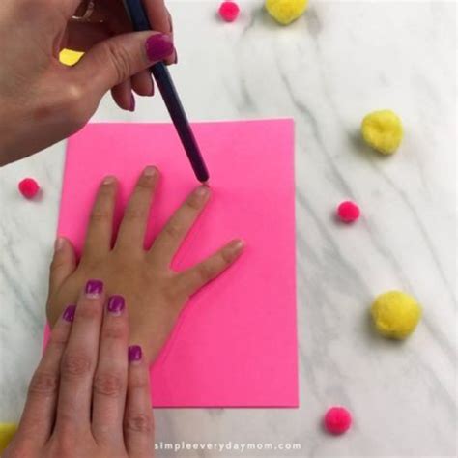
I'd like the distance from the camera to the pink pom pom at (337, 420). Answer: About 62.4 centimetres.
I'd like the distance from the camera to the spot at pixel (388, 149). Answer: About 68.4 centimetres.
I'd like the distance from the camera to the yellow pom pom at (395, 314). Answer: About 63.7 centimetres.
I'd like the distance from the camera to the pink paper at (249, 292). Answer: About 66.2 centimetres.
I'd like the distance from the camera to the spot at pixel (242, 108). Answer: About 71.5 centimetres.
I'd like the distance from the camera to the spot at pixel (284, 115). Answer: About 71.0 centimetres.
